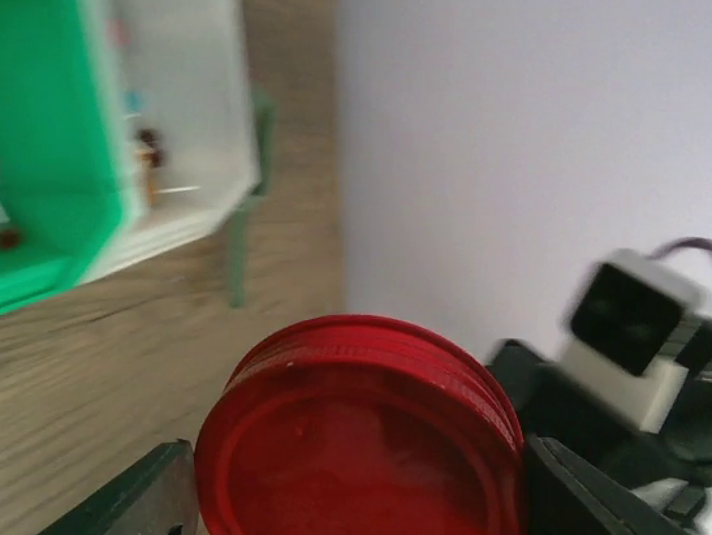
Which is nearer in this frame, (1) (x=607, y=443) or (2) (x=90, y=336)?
(1) (x=607, y=443)

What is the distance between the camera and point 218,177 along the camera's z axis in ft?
1.186

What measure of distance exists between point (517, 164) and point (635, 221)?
160mm

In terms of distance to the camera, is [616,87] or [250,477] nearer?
[250,477]

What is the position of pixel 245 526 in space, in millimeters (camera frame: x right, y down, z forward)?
(-20, 47, 91)

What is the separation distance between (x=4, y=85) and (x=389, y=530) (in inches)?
10.83

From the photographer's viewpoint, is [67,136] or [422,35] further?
[422,35]

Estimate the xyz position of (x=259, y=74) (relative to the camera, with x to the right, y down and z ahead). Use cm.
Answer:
(-9.2, -18.3, 48.9)

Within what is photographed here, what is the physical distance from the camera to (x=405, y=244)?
74.1cm

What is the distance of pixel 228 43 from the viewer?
0.331 meters

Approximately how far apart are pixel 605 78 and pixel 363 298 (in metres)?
0.431

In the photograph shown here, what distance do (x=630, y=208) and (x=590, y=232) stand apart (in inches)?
2.08

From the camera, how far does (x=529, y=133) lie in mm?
650

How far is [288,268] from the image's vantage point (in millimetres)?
565

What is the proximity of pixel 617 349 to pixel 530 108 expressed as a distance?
50.1 centimetres

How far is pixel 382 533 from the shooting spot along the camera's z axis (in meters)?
0.088

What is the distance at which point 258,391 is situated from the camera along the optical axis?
0.274ft

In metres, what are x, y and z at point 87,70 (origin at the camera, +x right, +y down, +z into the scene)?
(-0.121, -0.089, 0.230)

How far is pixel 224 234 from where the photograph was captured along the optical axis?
0.455 meters

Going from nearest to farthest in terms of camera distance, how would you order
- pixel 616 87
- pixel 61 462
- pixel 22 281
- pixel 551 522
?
1. pixel 551 522
2. pixel 22 281
3. pixel 61 462
4. pixel 616 87

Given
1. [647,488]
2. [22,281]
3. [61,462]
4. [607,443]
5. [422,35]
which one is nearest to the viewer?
[647,488]

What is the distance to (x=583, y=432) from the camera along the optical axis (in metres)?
0.220

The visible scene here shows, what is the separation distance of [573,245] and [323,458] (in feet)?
2.103
